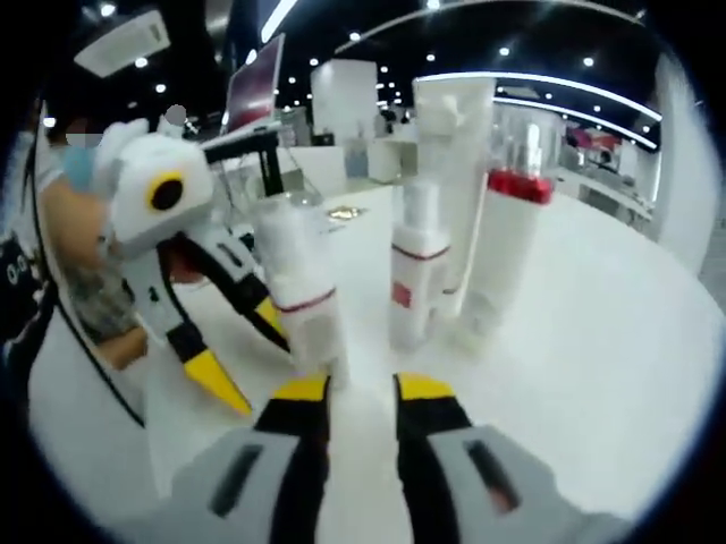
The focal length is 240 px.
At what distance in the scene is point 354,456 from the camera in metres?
0.10

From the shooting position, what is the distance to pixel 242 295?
14.4 cm

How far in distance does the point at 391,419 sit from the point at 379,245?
0.742 feet

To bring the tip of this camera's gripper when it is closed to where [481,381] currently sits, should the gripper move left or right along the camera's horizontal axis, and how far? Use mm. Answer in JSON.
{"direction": "right", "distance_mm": 72}

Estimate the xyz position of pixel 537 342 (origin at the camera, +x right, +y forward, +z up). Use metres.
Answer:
(0.149, 0.157, -0.062)

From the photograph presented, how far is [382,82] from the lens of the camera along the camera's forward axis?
3771mm

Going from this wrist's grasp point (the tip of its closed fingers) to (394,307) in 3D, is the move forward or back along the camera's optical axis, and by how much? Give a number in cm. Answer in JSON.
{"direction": "forward", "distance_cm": 3.0}

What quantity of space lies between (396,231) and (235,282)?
11.1cm

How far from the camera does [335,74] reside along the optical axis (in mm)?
2888

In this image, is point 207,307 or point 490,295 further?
point 207,307

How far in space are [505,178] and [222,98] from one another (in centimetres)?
496.3

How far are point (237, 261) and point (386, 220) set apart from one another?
0.901 ft

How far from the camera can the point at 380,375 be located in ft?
0.50

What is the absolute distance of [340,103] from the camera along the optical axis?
3.20m

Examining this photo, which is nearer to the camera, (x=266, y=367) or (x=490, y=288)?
(x=490, y=288)

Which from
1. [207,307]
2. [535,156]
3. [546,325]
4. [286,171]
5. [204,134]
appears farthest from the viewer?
[204,134]

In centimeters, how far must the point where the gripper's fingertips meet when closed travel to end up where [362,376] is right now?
3.4

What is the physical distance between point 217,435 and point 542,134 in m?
0.26

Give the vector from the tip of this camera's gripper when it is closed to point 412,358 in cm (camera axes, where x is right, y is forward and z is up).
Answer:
(2.5, 3.6, -0.9)

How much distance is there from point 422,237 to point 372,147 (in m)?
3.61

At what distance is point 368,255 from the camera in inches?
11.40

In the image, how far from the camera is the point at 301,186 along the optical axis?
1.89 meters

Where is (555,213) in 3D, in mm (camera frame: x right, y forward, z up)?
(471, 429, 140)

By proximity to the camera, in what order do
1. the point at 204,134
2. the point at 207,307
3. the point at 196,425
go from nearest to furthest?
1. the point at 196,425
2. the point at 207,307
3. the point at 204,134

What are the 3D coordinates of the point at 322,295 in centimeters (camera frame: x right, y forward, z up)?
(-1.7, 10.0, -1.1)

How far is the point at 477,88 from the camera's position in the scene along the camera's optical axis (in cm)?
9.5

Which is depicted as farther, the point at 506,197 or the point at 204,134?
the point at 204,134
